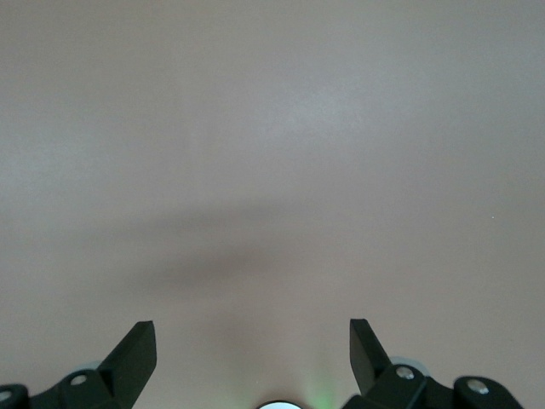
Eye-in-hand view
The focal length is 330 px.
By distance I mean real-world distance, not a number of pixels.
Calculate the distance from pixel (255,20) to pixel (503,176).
555 millimeters
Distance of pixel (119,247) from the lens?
667 millimeters
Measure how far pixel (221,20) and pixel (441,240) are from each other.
592 millimeters
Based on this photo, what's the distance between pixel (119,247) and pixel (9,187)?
243 millimeters
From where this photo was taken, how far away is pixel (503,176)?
631 millimeters
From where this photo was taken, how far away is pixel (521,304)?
676 millimeters
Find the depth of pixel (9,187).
648 millimeters
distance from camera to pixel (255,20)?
589 millimeters
